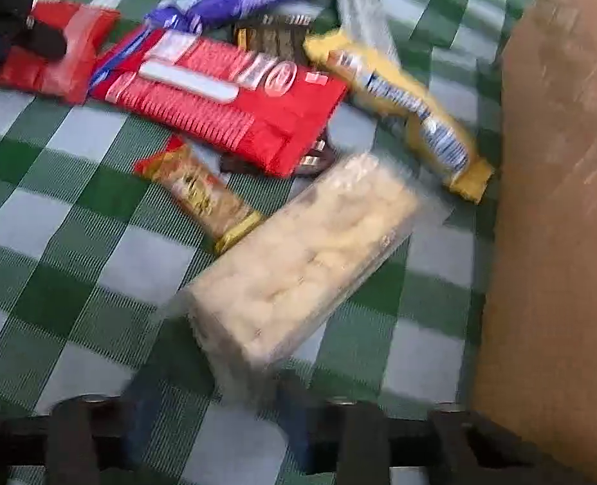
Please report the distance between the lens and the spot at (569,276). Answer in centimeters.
14.7 cm
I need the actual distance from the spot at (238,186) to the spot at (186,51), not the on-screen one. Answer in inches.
3.3 in
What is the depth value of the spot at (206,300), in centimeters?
14.3 cm
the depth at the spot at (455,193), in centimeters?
24.6 cm
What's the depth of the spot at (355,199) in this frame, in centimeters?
18.7 cm
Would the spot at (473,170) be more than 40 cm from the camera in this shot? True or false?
False
